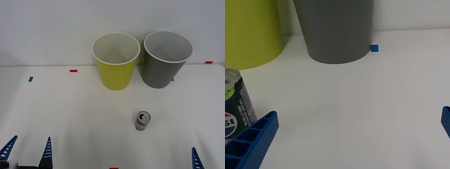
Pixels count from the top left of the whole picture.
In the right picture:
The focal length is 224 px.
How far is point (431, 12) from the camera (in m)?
0.630
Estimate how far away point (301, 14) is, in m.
0.462
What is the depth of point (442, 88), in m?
0.398
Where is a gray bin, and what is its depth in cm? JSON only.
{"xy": [335, 5], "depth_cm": 42.4}
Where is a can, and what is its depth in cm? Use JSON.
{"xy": [234, 104], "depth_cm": 27.4}
